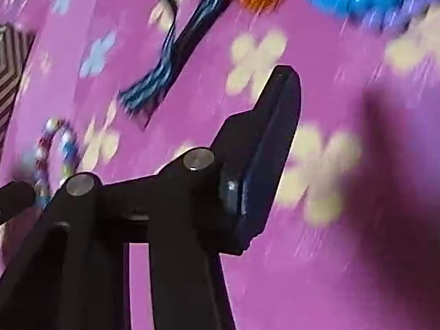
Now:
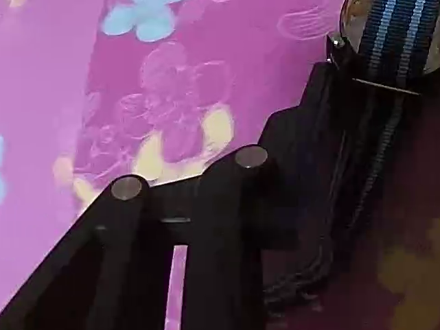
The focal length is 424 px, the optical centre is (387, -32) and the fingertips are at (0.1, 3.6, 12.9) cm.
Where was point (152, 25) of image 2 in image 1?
[96, 66]
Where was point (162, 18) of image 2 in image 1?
[100, 61]
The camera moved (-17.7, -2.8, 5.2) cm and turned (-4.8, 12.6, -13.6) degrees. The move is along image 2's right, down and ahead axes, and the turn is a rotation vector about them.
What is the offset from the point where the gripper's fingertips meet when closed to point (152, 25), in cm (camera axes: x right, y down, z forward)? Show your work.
In image 1: (96, 66)
Lens distortion: too large to triangulate
Depth: about 14.5 cm
Right of the camera: about -9.1 cm
Down from the camera: about 2.2 cm
Offset = (right, down, depth) - fingertips = (-9.1, 2.2, 14.5) - (0.1, 3.6, 12.9) = (-9.2, -1.4, 1.6) cm
Between the fingers? no
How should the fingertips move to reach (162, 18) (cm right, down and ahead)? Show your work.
In image 1: (100, 61)
Lens distortion: too large to triangulate
Depth: about 14.7 cm
Right of the camera: about -8.7 cm
Down from the camera: about 1.9 cm
Offset = (right, down, depth) - fingertips = (-8.7, 1.9, 14.7) - (0.1, 3.6, 12.9) = (-8.8, -1.7, 1.8) cm
Between the fingers? no
